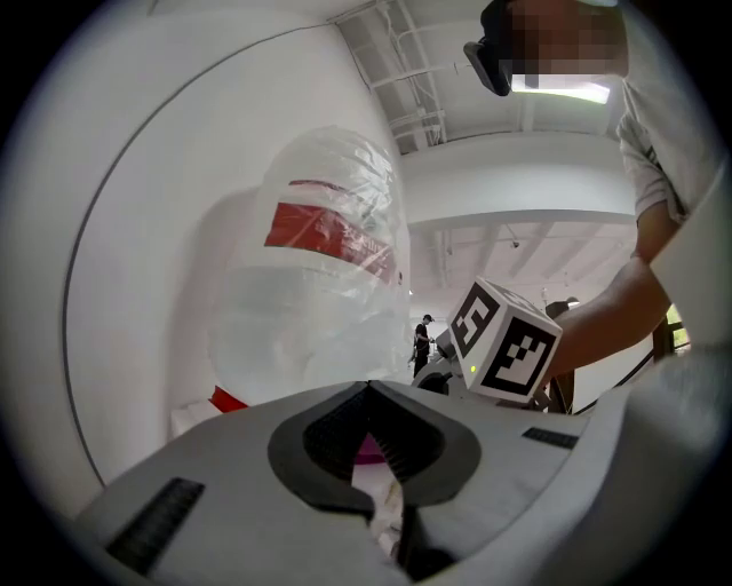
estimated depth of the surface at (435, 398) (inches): 3.0
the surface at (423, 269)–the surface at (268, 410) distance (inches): 219.2
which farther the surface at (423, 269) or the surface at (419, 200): surface at (423, 269)
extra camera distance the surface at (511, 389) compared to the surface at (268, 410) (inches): 1.3
